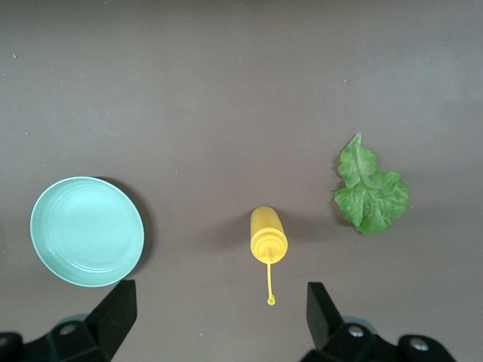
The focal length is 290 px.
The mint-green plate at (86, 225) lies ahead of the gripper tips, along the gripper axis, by 0.354 meters.
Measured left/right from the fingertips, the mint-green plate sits 0.267 meters to the left.
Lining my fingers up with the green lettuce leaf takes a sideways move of 0.234 meters to the right.
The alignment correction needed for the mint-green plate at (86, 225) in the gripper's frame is 0.267 meters to the left and 0.059 meters down.
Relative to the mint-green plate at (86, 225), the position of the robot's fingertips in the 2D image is lower.
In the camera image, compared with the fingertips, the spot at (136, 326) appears lower.
